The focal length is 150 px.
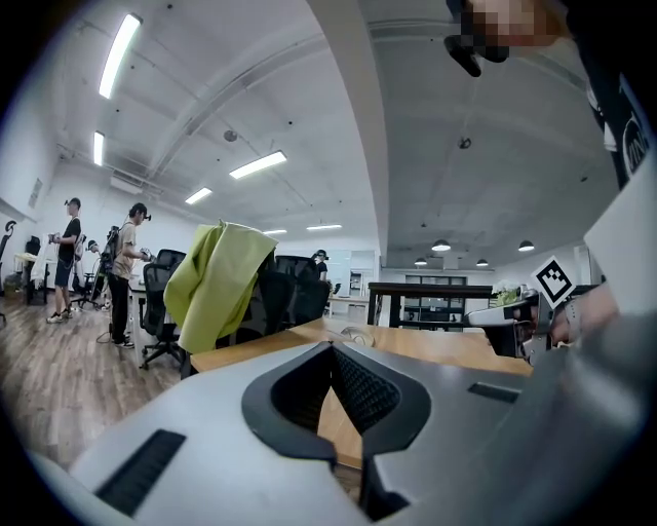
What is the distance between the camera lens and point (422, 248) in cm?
540.4

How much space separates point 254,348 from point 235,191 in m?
5.315

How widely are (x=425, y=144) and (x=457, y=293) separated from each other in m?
2.782

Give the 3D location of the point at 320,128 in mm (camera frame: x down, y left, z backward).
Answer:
(-2509, 138, -2318)

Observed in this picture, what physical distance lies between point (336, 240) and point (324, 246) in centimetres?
47.4

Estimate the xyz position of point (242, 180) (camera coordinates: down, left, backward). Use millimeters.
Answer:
(-2391, 2421, -3743)

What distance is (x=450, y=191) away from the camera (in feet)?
10.006

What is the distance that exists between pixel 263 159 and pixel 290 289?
2460mm

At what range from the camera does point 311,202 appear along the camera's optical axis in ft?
16.242

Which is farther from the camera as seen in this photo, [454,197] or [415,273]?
[415,273]

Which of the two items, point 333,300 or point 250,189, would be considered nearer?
point 333,300

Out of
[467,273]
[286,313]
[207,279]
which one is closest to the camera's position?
[207,279]

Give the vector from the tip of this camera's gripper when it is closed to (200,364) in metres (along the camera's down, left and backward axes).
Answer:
(0.194, 0.324, -0.168)

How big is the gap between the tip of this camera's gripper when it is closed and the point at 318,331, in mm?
664

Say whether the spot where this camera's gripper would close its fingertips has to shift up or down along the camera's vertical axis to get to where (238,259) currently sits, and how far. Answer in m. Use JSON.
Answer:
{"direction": "up", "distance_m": 0.071}

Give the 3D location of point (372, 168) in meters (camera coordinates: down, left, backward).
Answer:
(-0.997, -0.456, -1.431)

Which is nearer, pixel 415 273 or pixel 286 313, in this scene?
pixel 286 313

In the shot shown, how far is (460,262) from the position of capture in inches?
203.83

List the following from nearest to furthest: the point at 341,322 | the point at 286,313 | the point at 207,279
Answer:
the point at 207,279
the point at 341,322
the point at 286,313

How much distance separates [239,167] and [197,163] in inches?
81.05

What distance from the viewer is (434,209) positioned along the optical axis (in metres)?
3.849

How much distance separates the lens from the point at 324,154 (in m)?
2.962

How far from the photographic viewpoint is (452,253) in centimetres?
514.4

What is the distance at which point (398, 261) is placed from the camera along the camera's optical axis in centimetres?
586.4

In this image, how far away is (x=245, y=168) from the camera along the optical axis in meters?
2.311

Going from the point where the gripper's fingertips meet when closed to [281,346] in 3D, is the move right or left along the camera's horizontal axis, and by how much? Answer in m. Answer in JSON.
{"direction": "left", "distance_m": 0.169}

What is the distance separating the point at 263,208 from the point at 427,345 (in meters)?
5.997
